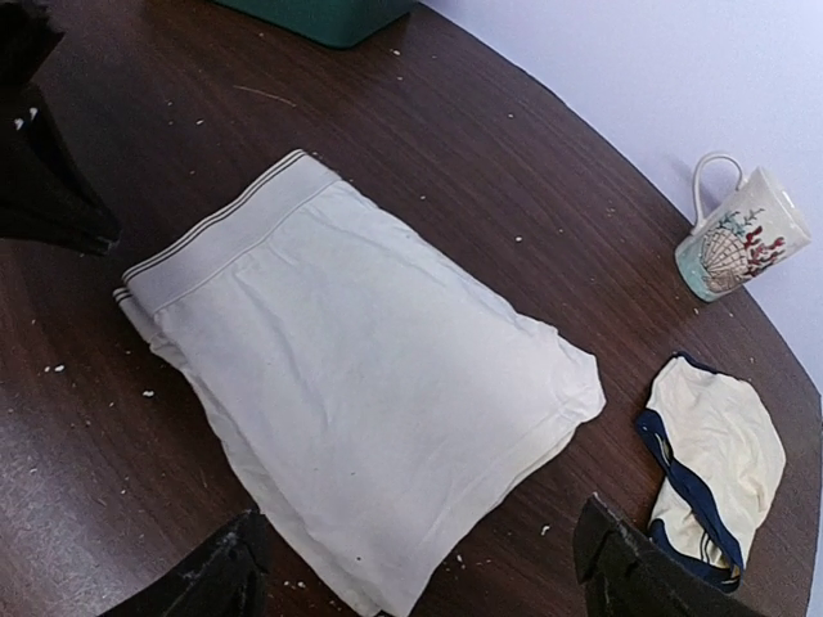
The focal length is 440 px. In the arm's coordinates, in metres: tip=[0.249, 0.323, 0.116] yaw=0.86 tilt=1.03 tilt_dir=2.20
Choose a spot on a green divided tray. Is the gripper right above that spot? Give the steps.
Green divided tray: pixel (338, 25)
Going straight down, the gripper lands at: (346, 544)
Offset right in the picture ≈ -0.054 m
Offset up in the picture ≈ 0.397 m
Picture right, in the arm's axes = (cos(yaw), sin(yaw)) = (cos(0.86), sin(0.86)) = (0.652, 0.758)
Picture up, in the arm's axes = (-sin(yaw), cos(yaw)) = (-0.758, 0.652)
Move = offset right · picture right + offset up · picture up = -0.054 · (0.652, 0.758) + 0.397 · (-0.758, 0.652) = (-0.336, 0.218) m
New position = tip + move = (0.249, 0.323) + (-0.336, 0.218) = (-0.087, 0.541) m
Distance to move = √((-0.336)² + 0.218²) = 0.401 m
Lined up (within 0.02 m)? 0.401 ≥ 0.02, so no
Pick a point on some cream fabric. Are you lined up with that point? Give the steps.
Cream fabric: pixel (381, 397)
Going straight down, the gripper lands at: (346, 544)
Offset right in the picture ≈ 0.015 m
Offset up in the picture ≈ 0.072 m
Picture right, in the arm's axes = (cos(yaw), sin(yaw)) = (cos(0.86), sin(0.86)) = (0.652, 0.758)
Picture up, in the arm's axes = (-sin(yaw), cos(yaw)) = (-0.758, 0.652)
Move = offset right · picture right + offset up · picture up = 0.015 · (0.652, 0.758) + 0.072 · (-0.758, 0.652) = (-0.045, 0.058) m
New position = tip + move = (0.249, 0.323) + (-0.045, 0.058) = (0.204, 0.381) m
Distance to move = √((-0.045)² + 0.058²) = 0.073 m
Lined up (within 0.02 m)? 0.073 ≥ 0.02, so no
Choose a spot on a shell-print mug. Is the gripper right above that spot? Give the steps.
Shell-print mug: pixel (755, 230)
Going straight down, the gripper lands at: (346, 544)
Offset right in the picture ≈ 0.338 m
Offset up in the picture ≈ 0.225 m
Picture right, in the arm's axes = (cos(yaw), sin(yaw)) = (cos(0.86), sin(0.86)) = (0.652, 0.758)
Picture up, in the arm's axes = (-sin(yaw), cos(yaw)) = (-0.758, 0.652)
Move = offset right · picture right + offset up · picture up = 0.338 · (0.652, 0.758) + 0.225 · (-0.758, 0.652) = (0.050, 0.403) m
New position = tip + move = (0.249, 0.323) + (0.050, 0.403) = (0.299, 0.726) m
Distance to move = √(0.050² + 0.403²) = 0.406 m
Lined up (within 0.02 m)? 0.406 ≥ 0.02, so no
